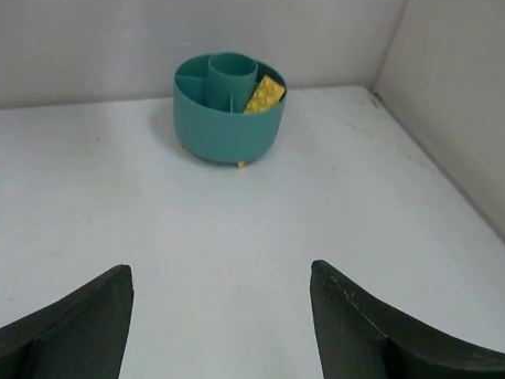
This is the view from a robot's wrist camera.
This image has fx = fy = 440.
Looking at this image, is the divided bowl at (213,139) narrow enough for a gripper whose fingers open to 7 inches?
Yes.
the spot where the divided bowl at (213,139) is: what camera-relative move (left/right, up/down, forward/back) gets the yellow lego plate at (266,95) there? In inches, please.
2.6 left; 2.1 down; 0.1 forward
